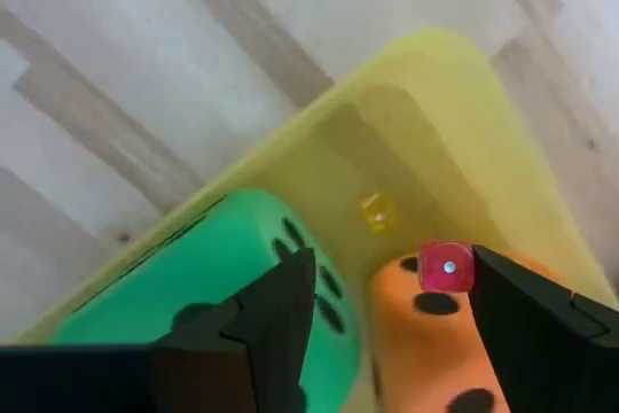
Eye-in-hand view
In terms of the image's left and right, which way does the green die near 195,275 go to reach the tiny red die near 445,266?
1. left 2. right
2
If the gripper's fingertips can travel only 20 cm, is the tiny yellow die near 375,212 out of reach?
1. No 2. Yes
1
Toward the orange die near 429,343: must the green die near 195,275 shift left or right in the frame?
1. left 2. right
2
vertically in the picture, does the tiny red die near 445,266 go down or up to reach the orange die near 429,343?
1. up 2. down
2
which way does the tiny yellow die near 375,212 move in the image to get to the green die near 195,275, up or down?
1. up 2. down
2
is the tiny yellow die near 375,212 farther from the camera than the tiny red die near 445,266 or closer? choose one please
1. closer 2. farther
2
